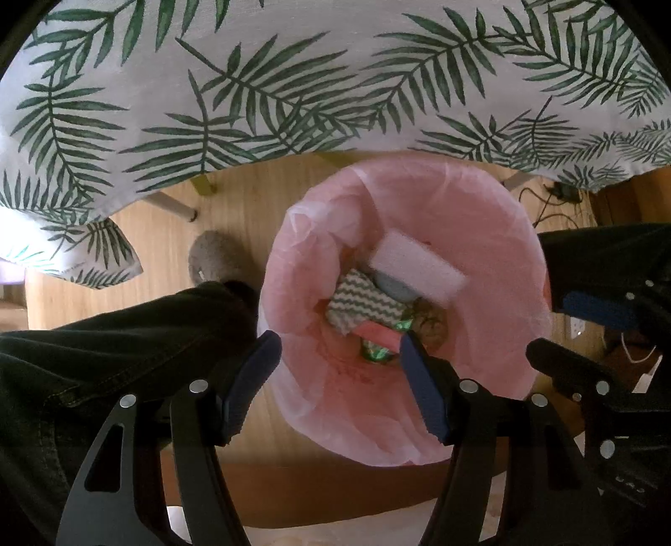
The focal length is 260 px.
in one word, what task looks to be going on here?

tidying

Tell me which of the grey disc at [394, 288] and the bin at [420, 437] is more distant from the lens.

the grey disc

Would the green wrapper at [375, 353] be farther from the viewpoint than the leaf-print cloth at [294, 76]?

yes

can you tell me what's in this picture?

two black grippers are over a bin with a pink liner and a few items inside, on a wooden floor beside a leaf-print tablecloth, with someone's dark-trousered legs on either side.

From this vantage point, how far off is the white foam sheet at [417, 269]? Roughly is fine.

37cm

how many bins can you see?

just one

